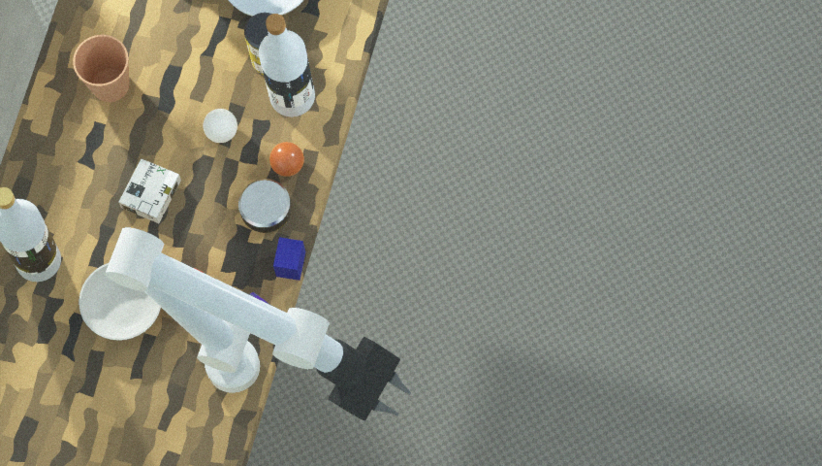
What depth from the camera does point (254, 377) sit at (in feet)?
13.882

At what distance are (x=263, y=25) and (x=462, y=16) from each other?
118.8 cm

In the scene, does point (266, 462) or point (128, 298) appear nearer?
point (128, 298)

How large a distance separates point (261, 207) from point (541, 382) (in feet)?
3.484

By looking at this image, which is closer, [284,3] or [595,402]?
[284,3]

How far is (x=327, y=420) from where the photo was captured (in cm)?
518.1

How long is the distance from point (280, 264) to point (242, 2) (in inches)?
19.37

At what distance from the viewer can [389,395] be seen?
5193mm

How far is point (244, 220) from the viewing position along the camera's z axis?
170.14 inches

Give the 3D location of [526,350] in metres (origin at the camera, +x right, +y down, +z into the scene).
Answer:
(0.229, 0.233, 5.210)

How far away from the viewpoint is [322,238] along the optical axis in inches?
209.04

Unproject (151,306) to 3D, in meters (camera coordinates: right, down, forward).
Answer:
(-0.423, 0.119, 4.292)

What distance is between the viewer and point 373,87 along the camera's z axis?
5.414m

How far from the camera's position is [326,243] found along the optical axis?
5.306m

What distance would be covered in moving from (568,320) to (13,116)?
1178 mm

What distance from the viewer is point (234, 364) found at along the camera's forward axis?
161.73 inches

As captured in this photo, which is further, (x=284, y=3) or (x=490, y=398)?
(x=490, y=398)
